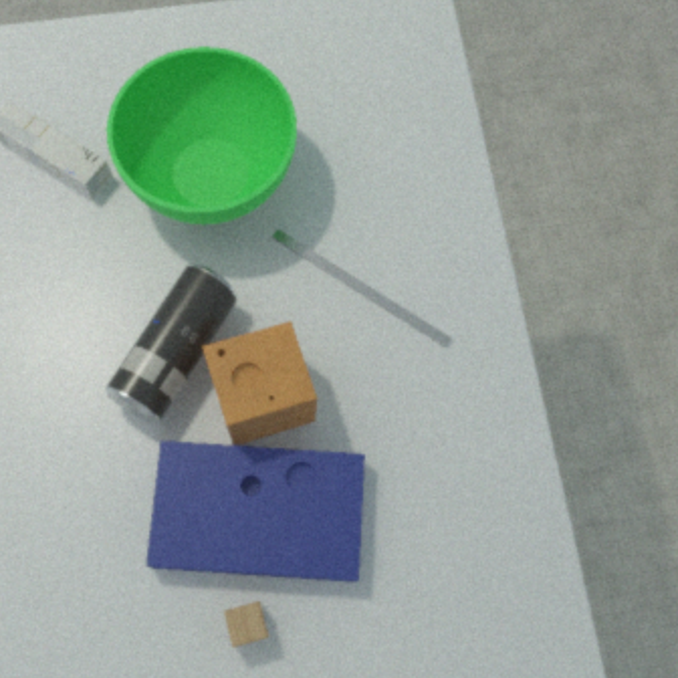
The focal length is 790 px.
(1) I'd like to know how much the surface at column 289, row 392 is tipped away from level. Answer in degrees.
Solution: 1 degree.
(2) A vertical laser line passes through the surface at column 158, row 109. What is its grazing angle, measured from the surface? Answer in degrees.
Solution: 33 degrees.
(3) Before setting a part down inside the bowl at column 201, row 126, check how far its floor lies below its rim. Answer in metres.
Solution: 0.070 m.
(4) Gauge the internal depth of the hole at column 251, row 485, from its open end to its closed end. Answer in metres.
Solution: 0.012 m.
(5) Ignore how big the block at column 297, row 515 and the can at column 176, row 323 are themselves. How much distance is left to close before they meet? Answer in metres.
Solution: 0.017 m.
